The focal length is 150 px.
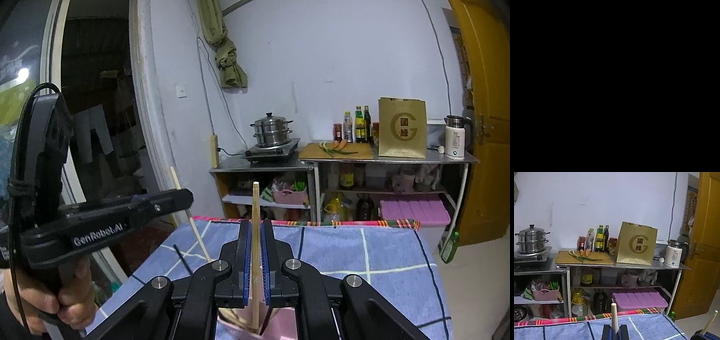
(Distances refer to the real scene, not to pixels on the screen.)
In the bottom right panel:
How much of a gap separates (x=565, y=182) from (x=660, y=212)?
105.0 cm

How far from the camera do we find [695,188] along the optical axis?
5.299 feet

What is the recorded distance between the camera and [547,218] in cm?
133.1

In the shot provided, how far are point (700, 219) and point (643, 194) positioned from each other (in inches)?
25.07

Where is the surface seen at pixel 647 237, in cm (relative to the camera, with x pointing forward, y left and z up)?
(114.6, -23.6, 14.5)

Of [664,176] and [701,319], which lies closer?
[664,176]

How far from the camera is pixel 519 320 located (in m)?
1.087

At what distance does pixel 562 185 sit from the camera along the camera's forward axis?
129.0cm

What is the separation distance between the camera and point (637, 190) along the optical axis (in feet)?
4.868

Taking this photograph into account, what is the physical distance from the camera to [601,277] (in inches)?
58.59

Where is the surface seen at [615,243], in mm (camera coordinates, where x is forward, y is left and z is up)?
(1495, 13, 127)

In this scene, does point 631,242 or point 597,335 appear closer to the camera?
point 597,335

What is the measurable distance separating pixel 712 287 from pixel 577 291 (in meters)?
1.743

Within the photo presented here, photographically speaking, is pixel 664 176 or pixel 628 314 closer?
pixel 628 314

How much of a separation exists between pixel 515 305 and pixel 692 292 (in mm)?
1917

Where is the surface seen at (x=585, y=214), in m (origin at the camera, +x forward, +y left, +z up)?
(1.427, 0.302, 0.422)

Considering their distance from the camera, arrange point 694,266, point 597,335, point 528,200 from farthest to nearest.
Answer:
point 694,266 > point 528,200 > point 597,335

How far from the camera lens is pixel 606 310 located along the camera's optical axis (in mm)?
1569

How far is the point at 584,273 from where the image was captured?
1.426 meters

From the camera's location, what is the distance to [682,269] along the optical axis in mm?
1296

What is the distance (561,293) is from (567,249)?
50.1cm

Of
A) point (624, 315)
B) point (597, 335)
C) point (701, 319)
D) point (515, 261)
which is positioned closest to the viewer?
point (597, 335)

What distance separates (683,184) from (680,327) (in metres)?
1.740
